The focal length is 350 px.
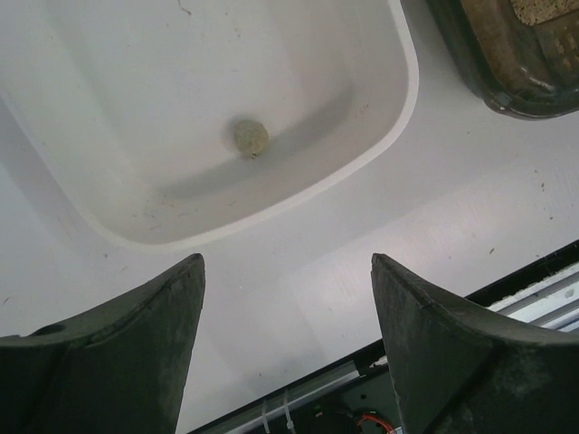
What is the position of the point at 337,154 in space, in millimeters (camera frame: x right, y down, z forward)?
(39, -54, 298)

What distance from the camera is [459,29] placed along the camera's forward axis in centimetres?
26.6

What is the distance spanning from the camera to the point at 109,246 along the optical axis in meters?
0.34

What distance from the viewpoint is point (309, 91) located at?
1.063 feet

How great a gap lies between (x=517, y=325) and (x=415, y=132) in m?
0.29

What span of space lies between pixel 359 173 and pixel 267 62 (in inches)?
5.23

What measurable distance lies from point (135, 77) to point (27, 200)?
15.7 cm

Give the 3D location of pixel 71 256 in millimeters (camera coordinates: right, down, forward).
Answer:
(-218, 38, 343)

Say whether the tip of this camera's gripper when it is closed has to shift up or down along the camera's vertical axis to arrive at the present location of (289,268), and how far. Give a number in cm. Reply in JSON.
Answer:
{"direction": "down", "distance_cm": 3.3}

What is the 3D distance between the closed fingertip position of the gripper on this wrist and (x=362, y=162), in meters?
0.14

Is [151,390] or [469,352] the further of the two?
[151,390]

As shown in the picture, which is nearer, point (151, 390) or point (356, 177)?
point (151, 390)

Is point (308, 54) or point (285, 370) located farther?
point (285, 370)

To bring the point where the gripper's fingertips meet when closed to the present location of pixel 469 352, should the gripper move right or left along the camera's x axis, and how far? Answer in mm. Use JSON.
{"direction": "right", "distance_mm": 37}

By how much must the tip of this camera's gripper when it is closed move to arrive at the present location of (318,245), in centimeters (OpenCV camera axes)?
(2.9, 0.9, 20.3)

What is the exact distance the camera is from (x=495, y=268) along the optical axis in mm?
366

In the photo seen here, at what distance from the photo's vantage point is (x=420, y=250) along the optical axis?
358 mm

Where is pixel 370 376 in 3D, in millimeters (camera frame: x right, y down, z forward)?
(85, 173, 380)

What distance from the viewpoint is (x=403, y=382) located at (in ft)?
0.36

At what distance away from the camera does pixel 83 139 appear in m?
0.30

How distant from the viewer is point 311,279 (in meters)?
0.36

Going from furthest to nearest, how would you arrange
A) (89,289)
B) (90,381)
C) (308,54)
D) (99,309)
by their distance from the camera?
(89,289) → (308,54) → (99,309) → (90,381)

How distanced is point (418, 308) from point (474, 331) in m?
0.03

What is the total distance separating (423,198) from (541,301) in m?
0.18

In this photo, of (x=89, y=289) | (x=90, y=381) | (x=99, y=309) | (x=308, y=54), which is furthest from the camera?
(x=89, y=289)

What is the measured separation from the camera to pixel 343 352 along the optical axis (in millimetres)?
376

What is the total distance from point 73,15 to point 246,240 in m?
0.25
